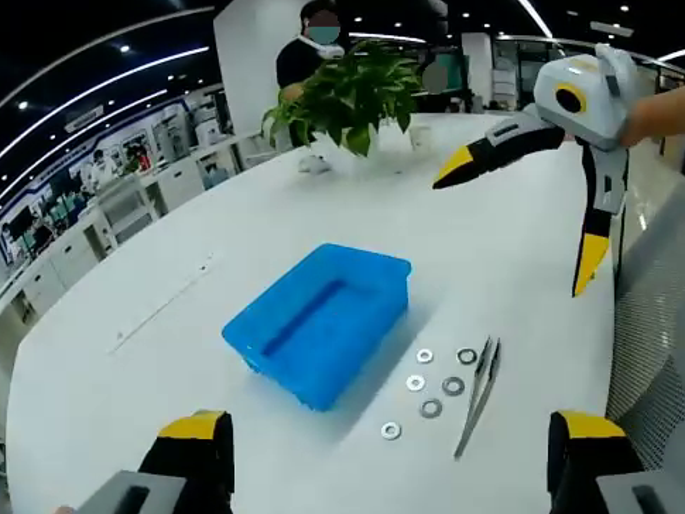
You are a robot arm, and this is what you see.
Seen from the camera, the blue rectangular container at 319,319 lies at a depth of thirteen inches.
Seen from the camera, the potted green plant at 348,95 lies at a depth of twenty-two inches.
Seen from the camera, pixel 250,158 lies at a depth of one hundred inches.
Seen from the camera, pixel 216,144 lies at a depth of one hundred seven inches.
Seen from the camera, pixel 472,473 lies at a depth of six inches.
